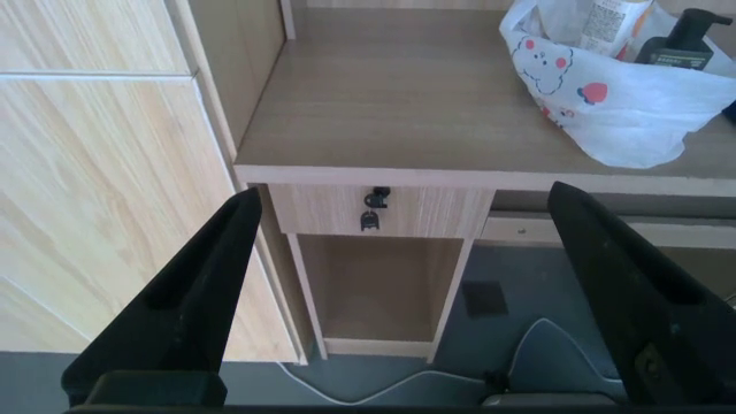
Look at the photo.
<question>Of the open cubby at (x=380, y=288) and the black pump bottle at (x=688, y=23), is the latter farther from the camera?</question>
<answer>no</answer>
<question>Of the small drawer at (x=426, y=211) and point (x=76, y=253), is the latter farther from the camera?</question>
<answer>yes</answer>
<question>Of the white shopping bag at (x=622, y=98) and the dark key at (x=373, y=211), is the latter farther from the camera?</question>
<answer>yes</answer>
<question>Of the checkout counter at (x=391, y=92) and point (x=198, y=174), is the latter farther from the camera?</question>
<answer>no</answer>
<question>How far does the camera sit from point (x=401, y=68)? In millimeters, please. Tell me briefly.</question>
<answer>The estimated depth of point (x=401, y=68) from the camera is 587 mm.</answer>
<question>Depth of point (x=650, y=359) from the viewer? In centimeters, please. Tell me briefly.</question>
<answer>In camera coordinates, point (x=650, y=359) has a depth of 8.2 cm.</answer>
